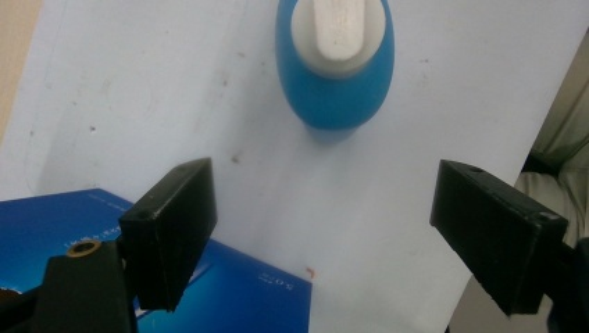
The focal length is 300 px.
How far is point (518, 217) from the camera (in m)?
0.07
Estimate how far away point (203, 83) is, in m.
0.30
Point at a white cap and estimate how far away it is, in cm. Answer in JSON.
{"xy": [336, 31], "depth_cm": 9.5}
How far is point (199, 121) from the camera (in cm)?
30.2
